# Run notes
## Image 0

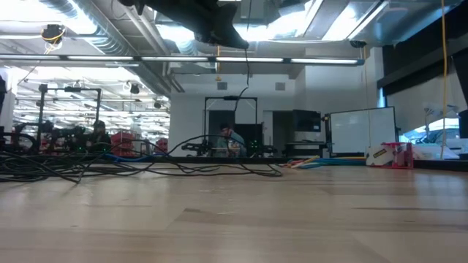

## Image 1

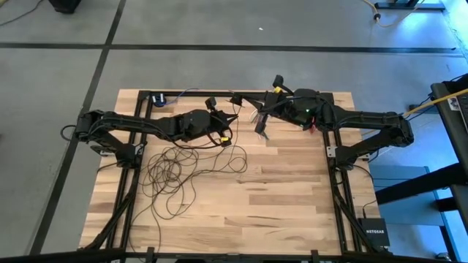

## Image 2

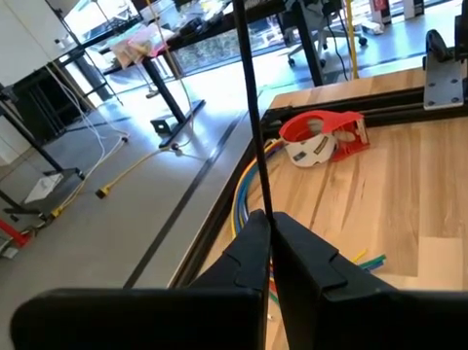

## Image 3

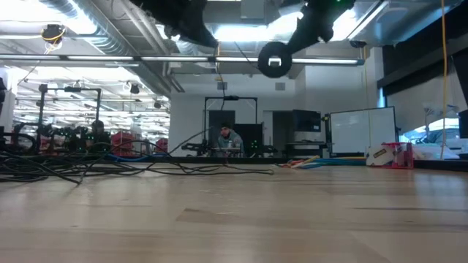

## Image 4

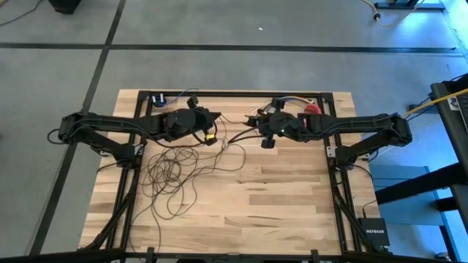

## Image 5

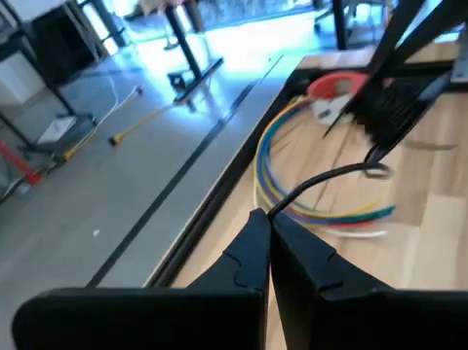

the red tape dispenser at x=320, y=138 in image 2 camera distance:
0.5 meters
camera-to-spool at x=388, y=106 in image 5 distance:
0.2 meters
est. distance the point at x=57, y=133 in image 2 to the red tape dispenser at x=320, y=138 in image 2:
4.7 meters
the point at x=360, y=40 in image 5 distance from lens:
2.4 meters
